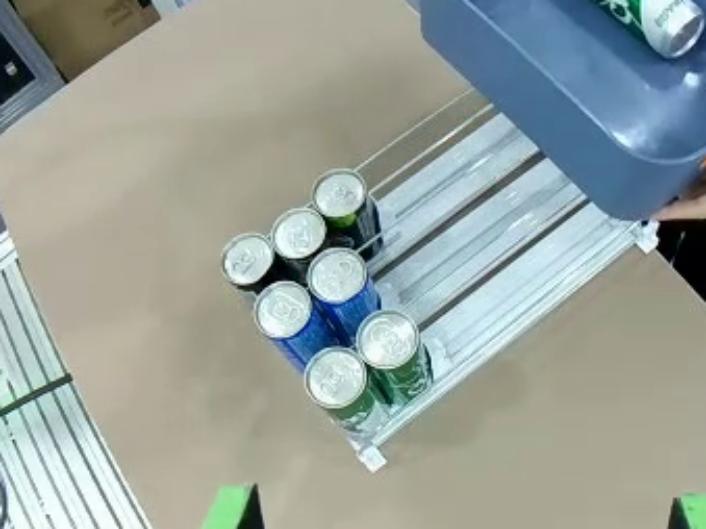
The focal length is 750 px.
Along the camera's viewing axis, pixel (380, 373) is 62.1 cm out.
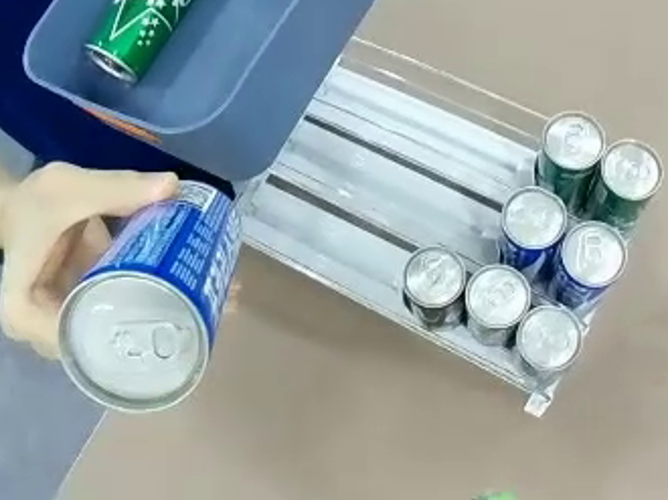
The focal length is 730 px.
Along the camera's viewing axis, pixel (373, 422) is 68.4 cm out.
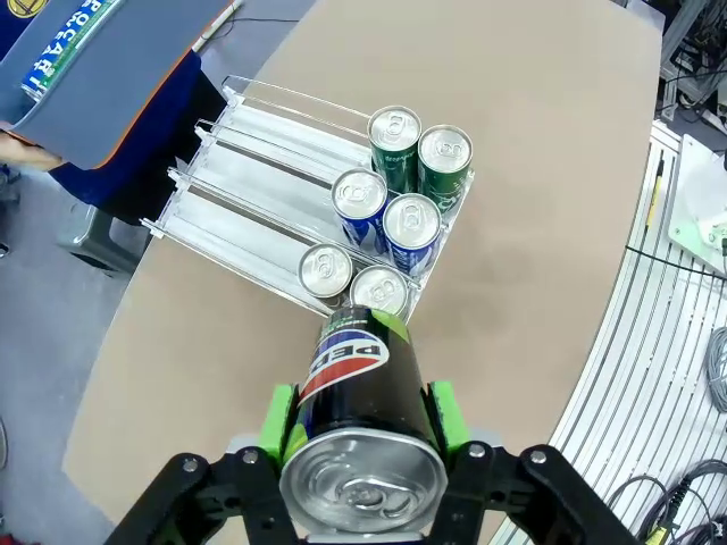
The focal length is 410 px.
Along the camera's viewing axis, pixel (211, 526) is 10.7 cm out.
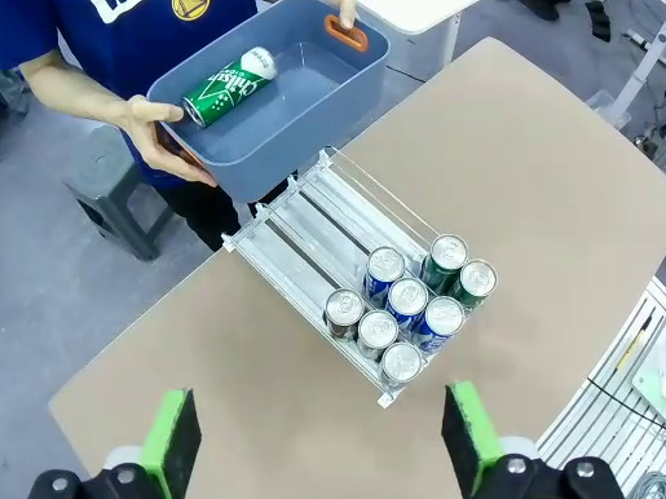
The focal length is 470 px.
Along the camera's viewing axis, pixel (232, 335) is 72.7 cm out.
